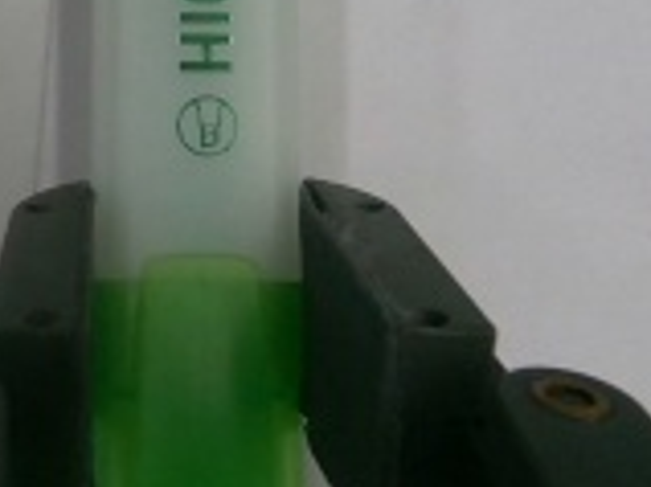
[request] Checking: how far is the highlighter at 194,128 from my camera right now?
[a] 2 in
[b] 3 in
[reply] b
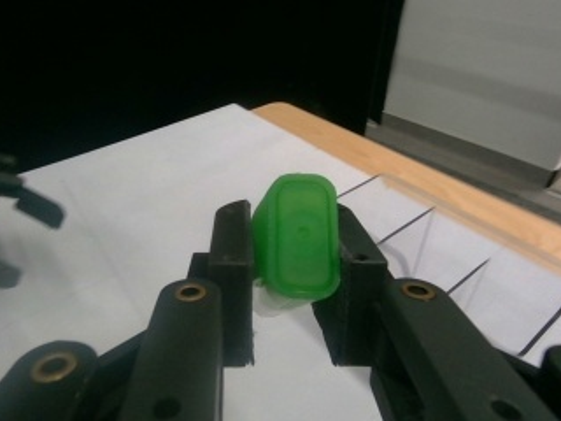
[request] Checking: how far is the green cap at 300,237 from my camera right now?
[a] 3 in
[b] 5 in
[c] 2 in
[d] 1 in
[reply] a
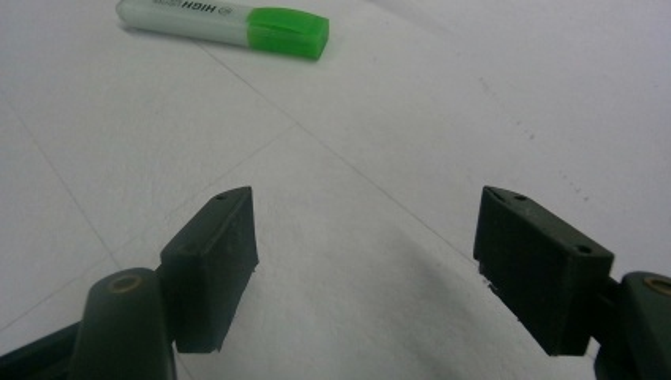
[request] Checking: how far is pixel 477,178 from my camera right now?
[a] 53 in
[b] 6 in
[c] 12 in
[d] 25 in
[reply] b
